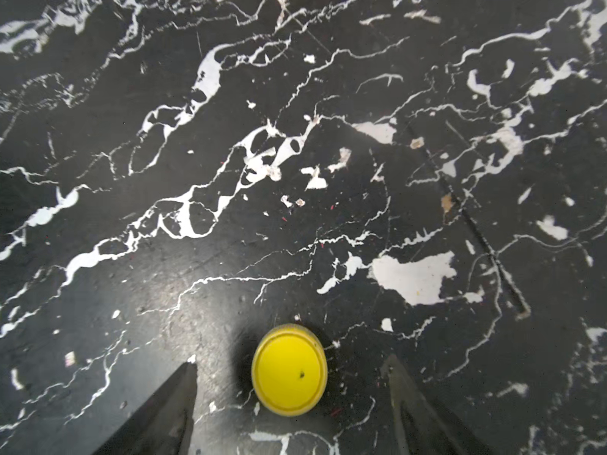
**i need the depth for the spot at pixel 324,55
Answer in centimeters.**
14.4 cm

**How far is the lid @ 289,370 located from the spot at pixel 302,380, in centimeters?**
0.7 cm

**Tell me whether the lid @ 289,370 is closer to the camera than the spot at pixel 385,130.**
yes

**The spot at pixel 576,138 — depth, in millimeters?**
137 mm

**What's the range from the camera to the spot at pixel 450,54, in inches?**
5.7 in

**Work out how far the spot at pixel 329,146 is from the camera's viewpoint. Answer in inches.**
5.3 in

